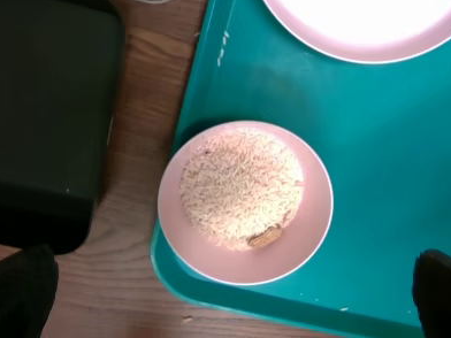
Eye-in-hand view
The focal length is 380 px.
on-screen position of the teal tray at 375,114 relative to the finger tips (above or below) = Above.
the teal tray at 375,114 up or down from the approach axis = Down.
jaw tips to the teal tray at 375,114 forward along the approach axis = 19.9 cm.
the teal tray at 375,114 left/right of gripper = Right.
